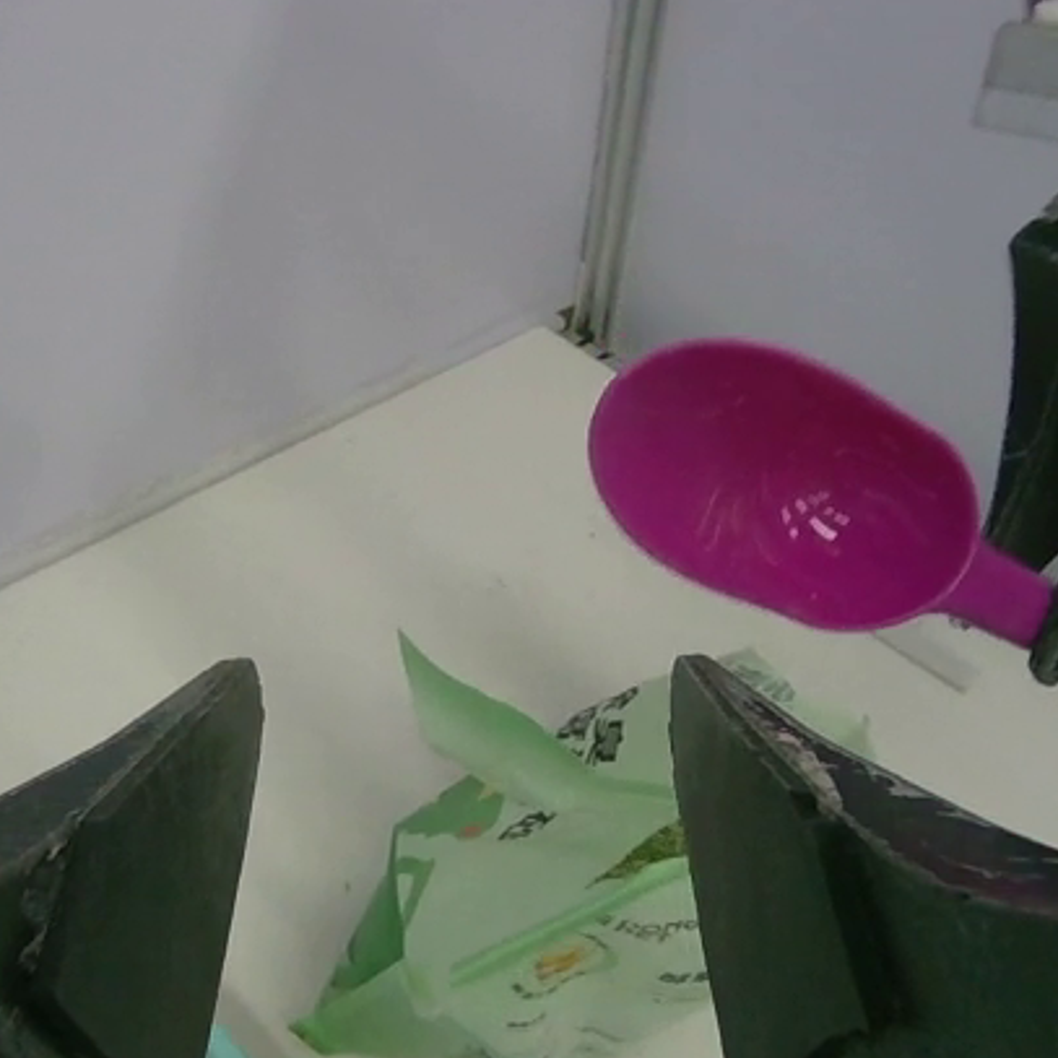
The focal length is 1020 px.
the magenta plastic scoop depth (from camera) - 239 mm.
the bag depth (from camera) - 405 mm.
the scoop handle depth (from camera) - 279 mm.
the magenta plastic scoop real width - 59 mm.
